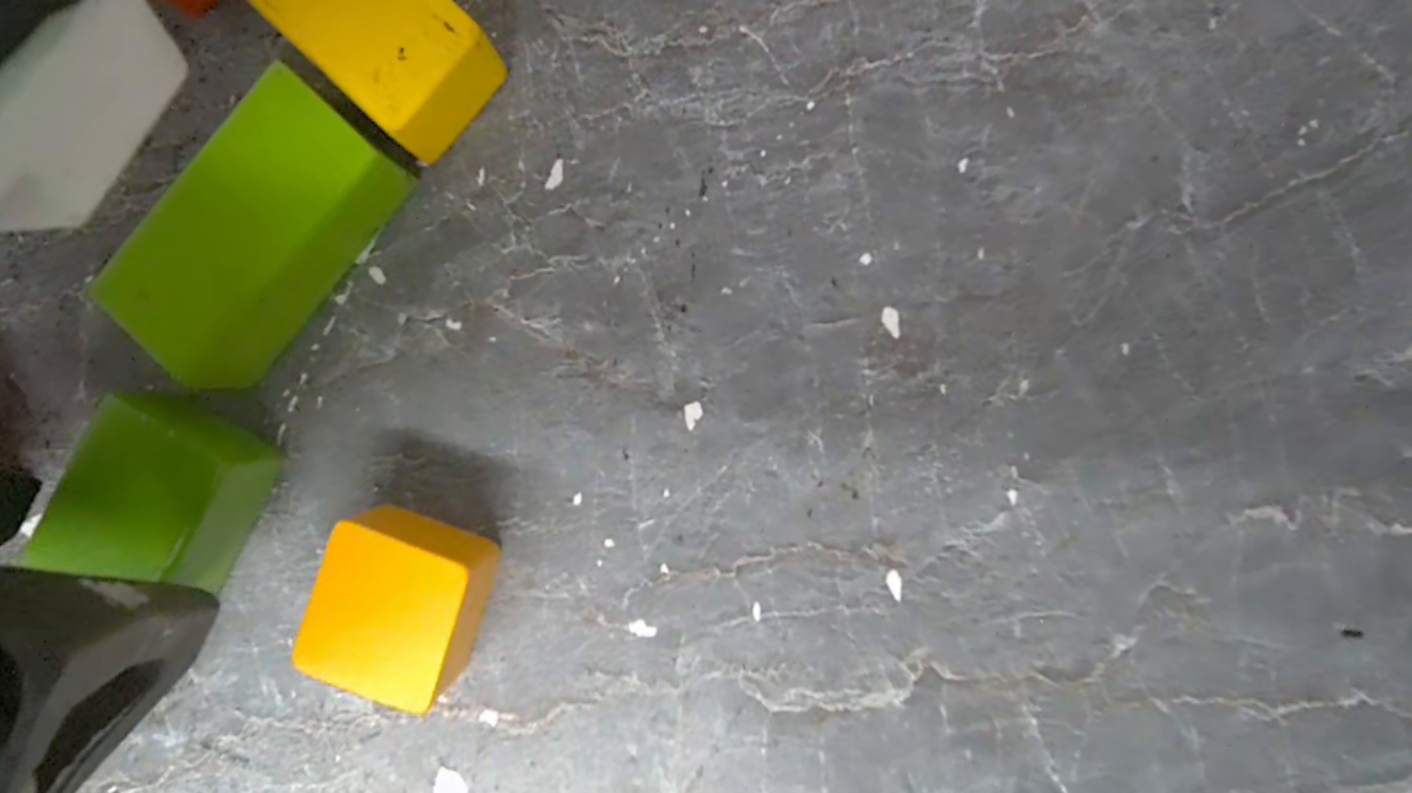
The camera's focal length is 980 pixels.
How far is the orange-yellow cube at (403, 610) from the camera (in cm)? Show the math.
Actual span ~ 3.3 cm
Opposite edges: (317, 582), (476, 635)
Span in the image = sqrt((476 - 317)**2 + (635 - 582)**2) = 168 px
Distance from the camera = focal length * actual span / span in the image = 980 * 3.3 / 168 = 19.2 cm
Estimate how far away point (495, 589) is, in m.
0.23
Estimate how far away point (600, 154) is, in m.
0.23
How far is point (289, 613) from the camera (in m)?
0.23
